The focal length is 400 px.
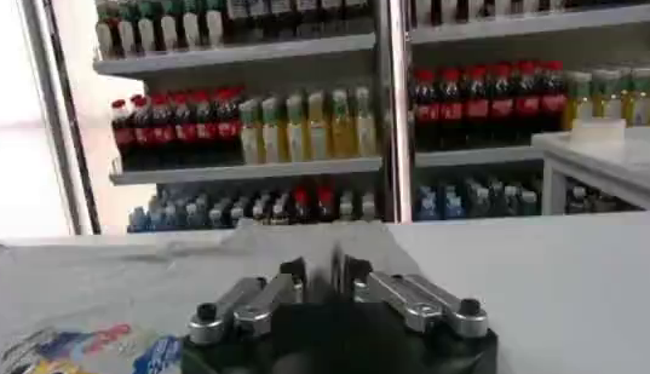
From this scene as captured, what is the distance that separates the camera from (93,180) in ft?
6.590

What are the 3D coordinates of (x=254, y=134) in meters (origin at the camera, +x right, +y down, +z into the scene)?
(-0.219, -0.162, 1.246)

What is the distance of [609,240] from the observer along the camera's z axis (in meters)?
0.405

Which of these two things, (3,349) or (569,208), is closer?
(3,349)

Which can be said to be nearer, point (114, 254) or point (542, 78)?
point (114, 254)

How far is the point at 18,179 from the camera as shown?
2.048 metres

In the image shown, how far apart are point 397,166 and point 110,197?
62.72 inches

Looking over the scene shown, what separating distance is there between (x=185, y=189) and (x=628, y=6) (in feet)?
4.938

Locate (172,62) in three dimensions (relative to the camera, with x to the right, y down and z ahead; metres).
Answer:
(-0.470, -0.383, 1.217)

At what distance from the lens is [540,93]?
3.792 feet

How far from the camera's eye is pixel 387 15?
991mm

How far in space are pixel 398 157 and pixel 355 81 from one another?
52.7 cm

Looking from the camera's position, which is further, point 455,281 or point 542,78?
point 542,78

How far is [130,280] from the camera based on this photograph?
396mm

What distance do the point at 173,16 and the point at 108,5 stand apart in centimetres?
22.4

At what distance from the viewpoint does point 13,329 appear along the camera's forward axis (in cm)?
32.2

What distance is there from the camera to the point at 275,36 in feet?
4.029

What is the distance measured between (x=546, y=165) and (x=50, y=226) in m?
2.320

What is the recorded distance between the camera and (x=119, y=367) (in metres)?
0.268

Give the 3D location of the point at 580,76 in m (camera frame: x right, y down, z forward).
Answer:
(0.722, -0.311, 1.138)

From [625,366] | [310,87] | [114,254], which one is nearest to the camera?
[625,366]

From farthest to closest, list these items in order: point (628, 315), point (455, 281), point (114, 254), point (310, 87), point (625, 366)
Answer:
1. point (310, 87)
2. point (114, 254)
3. point (455, 281)
4. point (628, 315)
5. point (625, 366)

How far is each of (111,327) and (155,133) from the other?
3.488 feet
